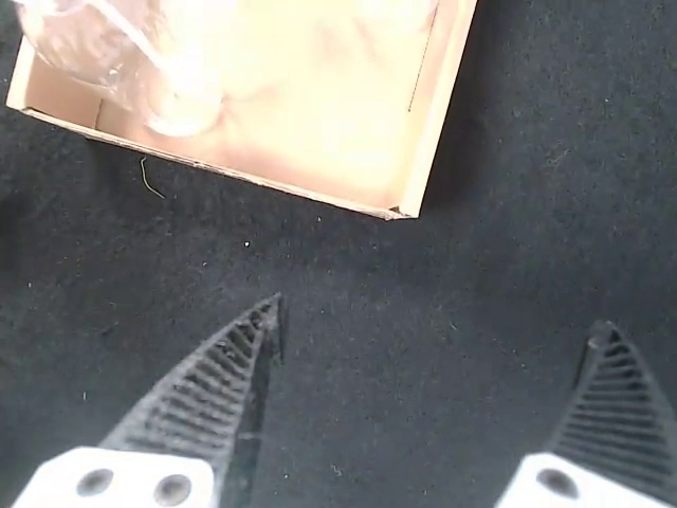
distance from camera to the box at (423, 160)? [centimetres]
17.6 centimetres
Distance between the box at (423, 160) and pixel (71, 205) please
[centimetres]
16.7 centimetres
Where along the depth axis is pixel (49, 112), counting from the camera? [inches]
7.4 inches
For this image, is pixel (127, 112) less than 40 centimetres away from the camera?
yes
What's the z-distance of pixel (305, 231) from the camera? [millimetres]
230 millimetres
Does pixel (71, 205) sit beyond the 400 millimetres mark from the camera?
no
